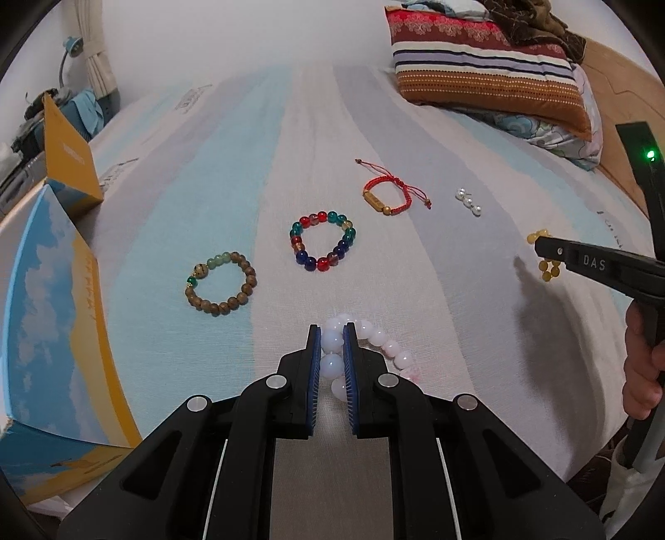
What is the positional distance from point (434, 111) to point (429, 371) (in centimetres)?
71.5

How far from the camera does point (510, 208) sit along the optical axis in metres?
0.27

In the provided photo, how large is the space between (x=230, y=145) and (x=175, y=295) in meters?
0.31

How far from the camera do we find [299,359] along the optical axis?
0.09 meters

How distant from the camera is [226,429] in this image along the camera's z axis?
6.3 cm

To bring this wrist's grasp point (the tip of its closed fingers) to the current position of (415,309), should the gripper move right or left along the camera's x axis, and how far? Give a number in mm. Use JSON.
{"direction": "right", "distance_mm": 63}

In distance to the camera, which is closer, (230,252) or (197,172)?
(230,252)

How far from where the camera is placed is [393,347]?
15.3 centimetres

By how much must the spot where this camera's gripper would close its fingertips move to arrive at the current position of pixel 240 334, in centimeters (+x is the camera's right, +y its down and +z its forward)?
(-6.3, 0.8, 3.7)

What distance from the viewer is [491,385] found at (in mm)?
145

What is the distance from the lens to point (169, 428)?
5.0 centimetres

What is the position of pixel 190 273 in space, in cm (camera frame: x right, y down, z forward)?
(-12.1, 0.0, 19.6)

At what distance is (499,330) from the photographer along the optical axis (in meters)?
0.17

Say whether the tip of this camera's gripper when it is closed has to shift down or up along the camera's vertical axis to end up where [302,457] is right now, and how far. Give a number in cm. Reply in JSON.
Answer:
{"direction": "down", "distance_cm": 7.3}

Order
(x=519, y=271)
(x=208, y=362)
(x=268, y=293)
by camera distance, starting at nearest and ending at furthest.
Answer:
(x=208, y=362) → (x=268, y=293) → (x=519, y=271)

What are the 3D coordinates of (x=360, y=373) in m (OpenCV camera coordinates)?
(0.010, 0.035, 0.084)

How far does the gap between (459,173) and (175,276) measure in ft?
1.25

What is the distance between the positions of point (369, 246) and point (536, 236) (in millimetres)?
165

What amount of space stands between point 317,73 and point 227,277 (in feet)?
3.02

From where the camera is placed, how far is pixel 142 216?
0.25 m

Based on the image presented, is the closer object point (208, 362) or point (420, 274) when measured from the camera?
point (208, 362)

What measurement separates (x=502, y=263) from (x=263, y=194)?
10.38 inches

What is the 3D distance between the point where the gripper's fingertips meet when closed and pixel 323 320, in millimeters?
45

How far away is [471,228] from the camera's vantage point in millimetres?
242

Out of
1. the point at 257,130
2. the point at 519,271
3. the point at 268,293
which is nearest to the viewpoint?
the point at 268,293

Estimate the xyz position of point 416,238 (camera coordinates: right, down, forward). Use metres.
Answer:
(0.080, -0.033, 0.228)
